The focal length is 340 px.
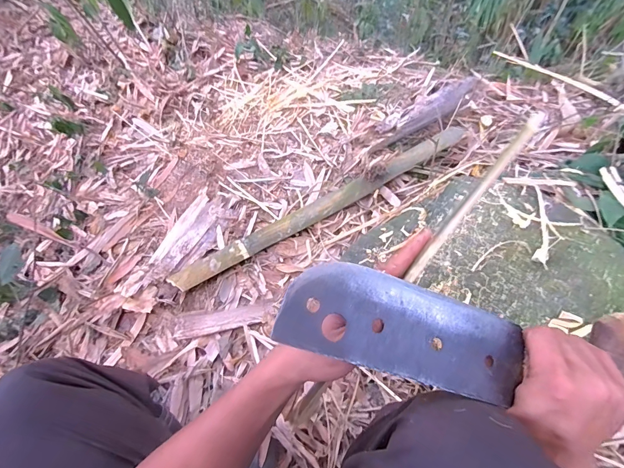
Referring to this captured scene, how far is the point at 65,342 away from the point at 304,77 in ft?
4.410

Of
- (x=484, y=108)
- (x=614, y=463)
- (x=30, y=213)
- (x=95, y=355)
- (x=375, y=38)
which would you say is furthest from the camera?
(x=375, y=38)

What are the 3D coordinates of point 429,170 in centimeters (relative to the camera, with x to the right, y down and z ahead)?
(35.5, -19.2, 103.5)

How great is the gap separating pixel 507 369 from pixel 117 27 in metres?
2.189

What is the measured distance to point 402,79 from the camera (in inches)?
55.31

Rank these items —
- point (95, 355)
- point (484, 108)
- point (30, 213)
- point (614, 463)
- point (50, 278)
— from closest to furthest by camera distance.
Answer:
1. point (614, 463)
2. point (95, 355)
3. point (50, 278)
4. point (30, 213)
5. point (484, 108)

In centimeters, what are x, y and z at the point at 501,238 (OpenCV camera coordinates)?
(32.5, 0.8, 58.6)

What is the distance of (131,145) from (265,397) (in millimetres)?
1375

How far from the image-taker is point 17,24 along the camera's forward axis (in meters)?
1.785

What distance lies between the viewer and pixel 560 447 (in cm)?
26.0

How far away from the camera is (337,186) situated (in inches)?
43.34

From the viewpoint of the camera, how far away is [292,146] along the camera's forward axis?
133.3 centimetres

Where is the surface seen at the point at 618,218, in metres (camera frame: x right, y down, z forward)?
(0.544, -0.027, 0.609)

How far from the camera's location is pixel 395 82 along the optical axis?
1.402m

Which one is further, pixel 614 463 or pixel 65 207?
pixel 65 207

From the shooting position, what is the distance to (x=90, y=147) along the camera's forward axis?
134.9cm

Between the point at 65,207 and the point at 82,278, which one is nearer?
the point at 82,278

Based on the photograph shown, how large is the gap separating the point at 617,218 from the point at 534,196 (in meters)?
0.131

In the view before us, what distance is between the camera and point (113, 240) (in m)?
1.079

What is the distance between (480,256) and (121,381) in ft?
1.940

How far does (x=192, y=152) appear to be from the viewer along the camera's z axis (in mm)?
1314

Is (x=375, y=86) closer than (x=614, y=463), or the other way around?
(x=614, y=463)

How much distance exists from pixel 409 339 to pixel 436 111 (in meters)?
1.158
